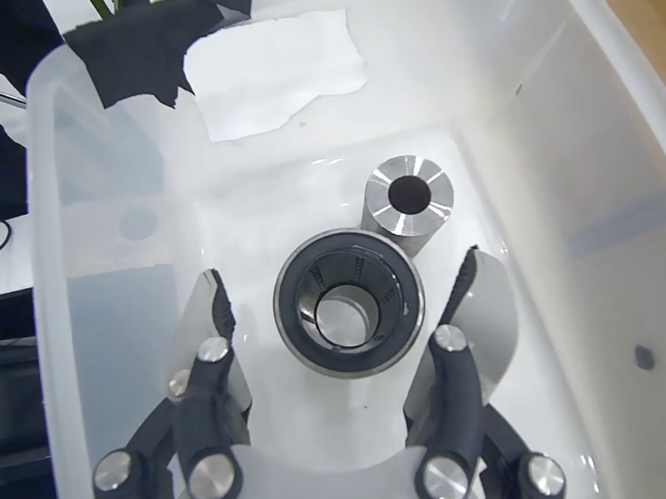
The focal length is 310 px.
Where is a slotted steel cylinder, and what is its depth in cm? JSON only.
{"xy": [409, 209], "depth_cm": 13.7}
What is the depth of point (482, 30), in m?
0.139
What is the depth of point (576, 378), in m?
0.156
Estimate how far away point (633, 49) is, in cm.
9.7
